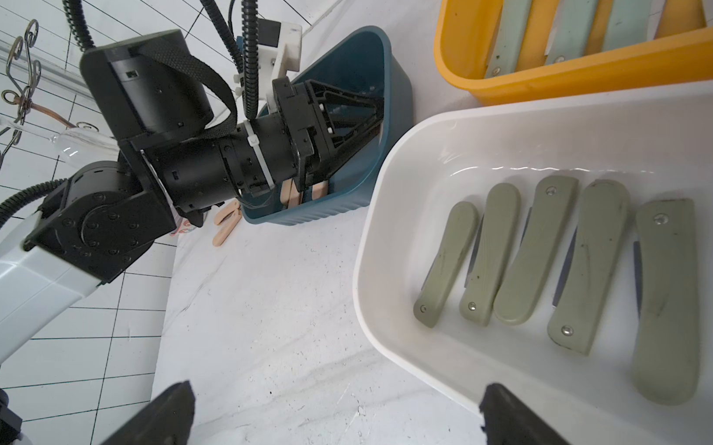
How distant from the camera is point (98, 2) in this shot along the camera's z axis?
493 mm

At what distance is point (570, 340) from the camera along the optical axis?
183 millimetres

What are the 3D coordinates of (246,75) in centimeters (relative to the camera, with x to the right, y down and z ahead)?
(-8.2, -10.1, 21.4)

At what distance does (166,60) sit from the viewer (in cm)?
18.5

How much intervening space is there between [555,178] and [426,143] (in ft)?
0.29

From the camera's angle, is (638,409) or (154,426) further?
(638,409)

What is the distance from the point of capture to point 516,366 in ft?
0.66

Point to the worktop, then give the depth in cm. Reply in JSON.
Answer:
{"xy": [283, 332], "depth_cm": 37.7}

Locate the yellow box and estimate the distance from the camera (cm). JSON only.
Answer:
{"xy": [455, 52], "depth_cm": 24.1}

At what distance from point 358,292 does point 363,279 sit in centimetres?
1.1

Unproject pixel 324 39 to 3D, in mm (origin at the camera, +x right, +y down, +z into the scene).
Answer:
(-52, -267, 466)

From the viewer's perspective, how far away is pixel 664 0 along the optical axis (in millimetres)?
197

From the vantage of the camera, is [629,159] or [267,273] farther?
[267,273]

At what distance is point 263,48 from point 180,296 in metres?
0.58

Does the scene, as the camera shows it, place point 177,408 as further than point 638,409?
No

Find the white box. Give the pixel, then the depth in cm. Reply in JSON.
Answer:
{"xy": [370, 261], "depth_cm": 23.9}

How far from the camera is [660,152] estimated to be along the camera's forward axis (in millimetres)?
174

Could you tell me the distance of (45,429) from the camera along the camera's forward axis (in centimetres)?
52.7

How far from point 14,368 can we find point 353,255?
28.45 inches

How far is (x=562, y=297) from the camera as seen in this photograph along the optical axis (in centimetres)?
19.1

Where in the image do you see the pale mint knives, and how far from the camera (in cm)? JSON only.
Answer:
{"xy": [573, 19], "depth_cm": 22.3}
